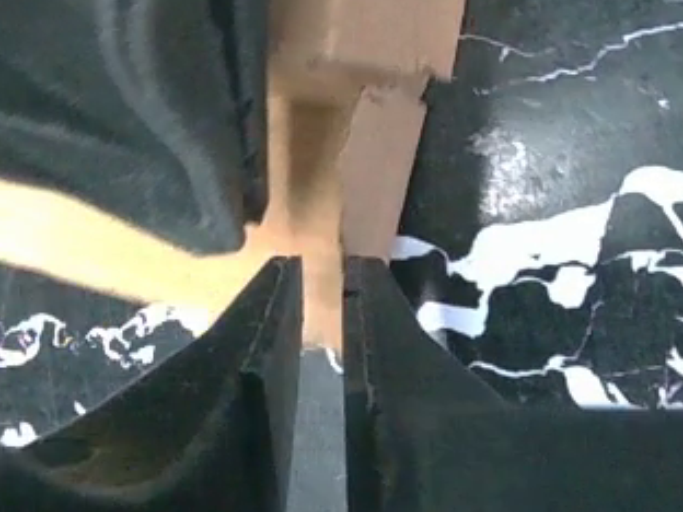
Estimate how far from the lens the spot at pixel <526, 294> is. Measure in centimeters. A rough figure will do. Approximately 17 cm.
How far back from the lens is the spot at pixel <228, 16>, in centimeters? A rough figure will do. Close to 11 cm.
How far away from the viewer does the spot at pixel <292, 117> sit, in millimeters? 151 mm, roughly.
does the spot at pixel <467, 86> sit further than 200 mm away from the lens No.
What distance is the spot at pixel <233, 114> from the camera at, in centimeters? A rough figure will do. Roughly 13 cm.
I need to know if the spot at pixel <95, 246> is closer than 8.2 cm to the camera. No.
